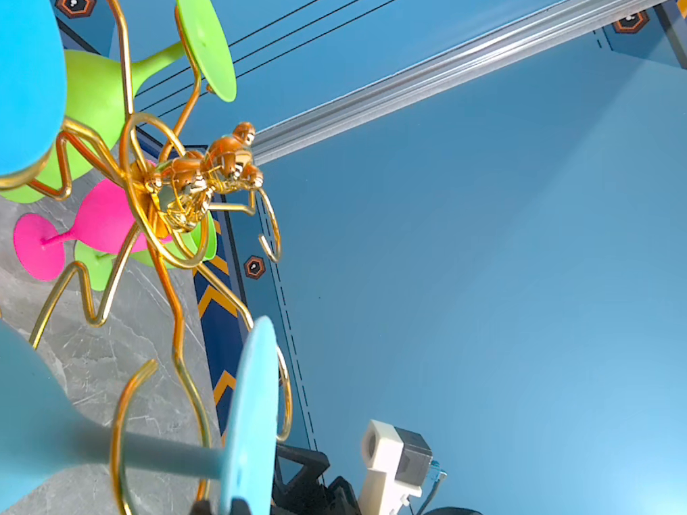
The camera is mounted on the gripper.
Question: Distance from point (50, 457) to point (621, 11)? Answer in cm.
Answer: Somewhere around 96.8 cm.

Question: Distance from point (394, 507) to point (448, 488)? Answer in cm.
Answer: Somewhere around 43.4 cm.

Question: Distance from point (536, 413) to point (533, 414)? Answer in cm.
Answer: Somewhere around 0.5 cm.

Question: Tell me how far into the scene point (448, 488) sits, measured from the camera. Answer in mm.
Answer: Estimated at 785 mm.

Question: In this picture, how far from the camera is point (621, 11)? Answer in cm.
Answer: 84.5 cm.

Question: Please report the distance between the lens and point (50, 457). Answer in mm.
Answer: Its depth is about 109 mm.

